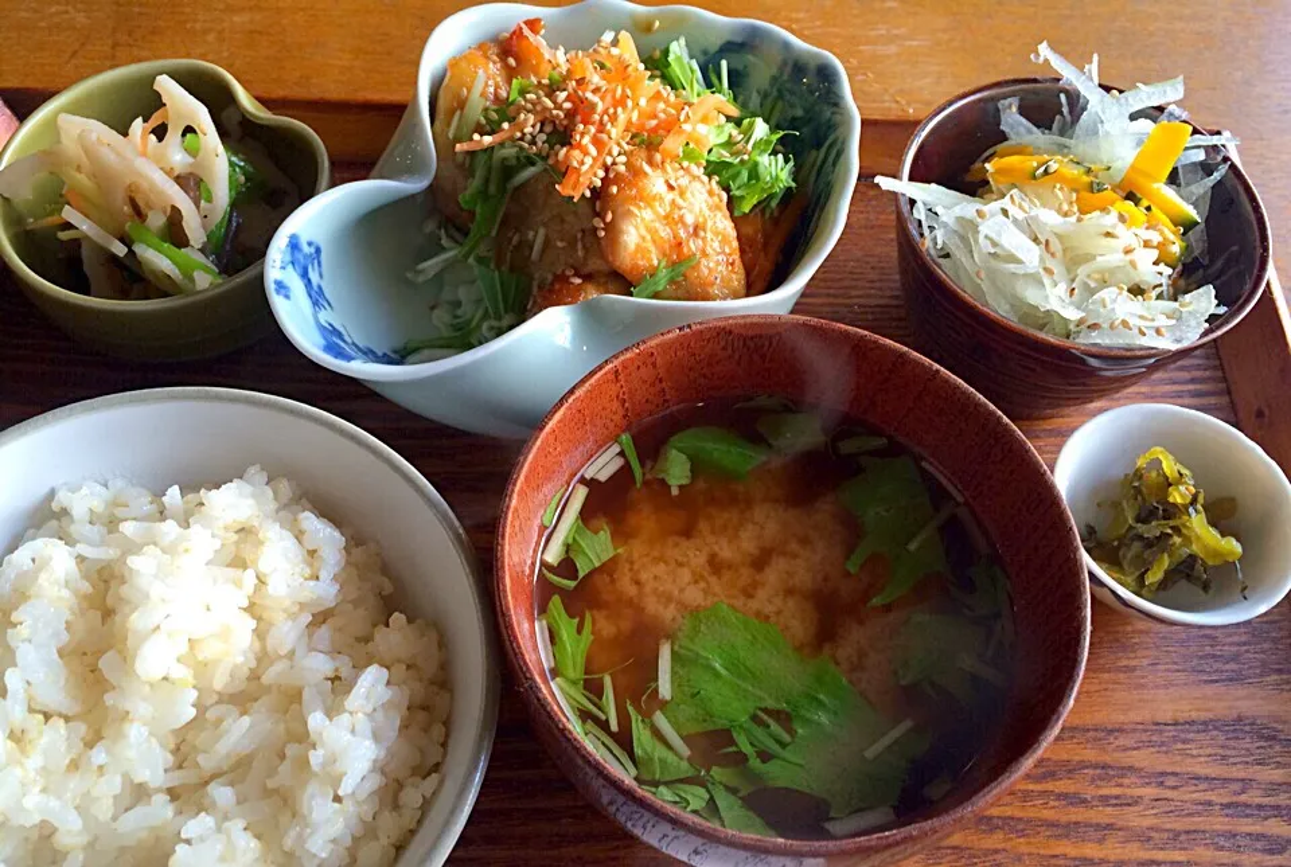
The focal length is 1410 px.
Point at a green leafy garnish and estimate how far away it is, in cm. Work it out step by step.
Position in the image: (798, 688)
Endpoints: (674, 637), (897, 793)
Apparent span = sqrt((897 - 674)**2 + (793 - 637)**2) = 272 px
Physical span ~ 5.5 cm
Depth = focal length * physical span / apparent span = 1410 * 5.5 / 272 = 28.5 cm
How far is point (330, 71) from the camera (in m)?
0.385
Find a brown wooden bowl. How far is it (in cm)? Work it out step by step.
Position in the image: (885, 409)
Endpoints: (522, 461), (1087, 627)
Apparent span = sqrt((1087 - 522)**2 + (627 - 461)**2) = 589 px
Physical span ~ 11.9 cm
Depth = focal length * physical span / apparent span = 1410 * 11.9 / 589 = 28.5 cm
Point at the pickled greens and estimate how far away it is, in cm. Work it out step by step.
Position in the image: (1162, 530)
Endpoints: (1130, 472), (1205, 592)
Apparent span = sqrt((1205 - 1130)**2 + (592 - 472)**2) = 142 px
Physical span ~ 3.1 cm
Depth = focal length * physical span / apparent span = 1410 * 3.1 / 142 = 30.8 cm
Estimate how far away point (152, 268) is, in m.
0.323
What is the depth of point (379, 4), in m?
0.401
